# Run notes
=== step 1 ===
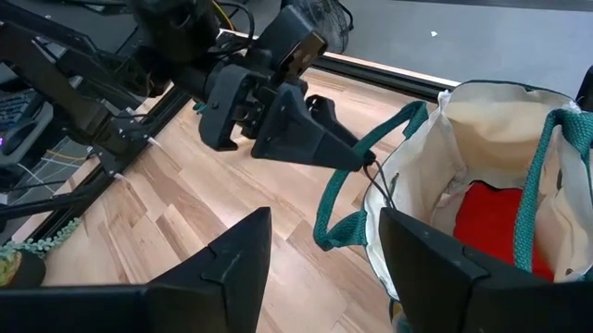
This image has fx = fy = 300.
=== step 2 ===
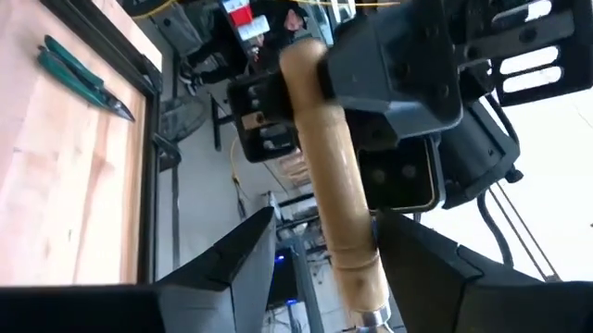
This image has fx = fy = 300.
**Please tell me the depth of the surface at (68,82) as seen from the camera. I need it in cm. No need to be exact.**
41 cm.

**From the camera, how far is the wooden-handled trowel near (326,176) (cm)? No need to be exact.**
9 cm.

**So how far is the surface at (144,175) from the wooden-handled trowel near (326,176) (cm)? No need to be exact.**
50 cm.

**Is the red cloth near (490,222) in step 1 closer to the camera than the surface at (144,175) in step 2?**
Yes.

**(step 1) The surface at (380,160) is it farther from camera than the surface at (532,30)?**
No.

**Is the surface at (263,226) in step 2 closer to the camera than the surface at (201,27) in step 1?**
Yes.

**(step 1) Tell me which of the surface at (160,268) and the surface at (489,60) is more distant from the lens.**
The surface at (489,60).

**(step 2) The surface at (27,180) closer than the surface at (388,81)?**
No.

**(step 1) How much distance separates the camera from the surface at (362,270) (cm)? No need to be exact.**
35 cm.

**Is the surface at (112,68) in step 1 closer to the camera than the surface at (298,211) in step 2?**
Yes.

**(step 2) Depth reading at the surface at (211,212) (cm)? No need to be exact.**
272 cm.

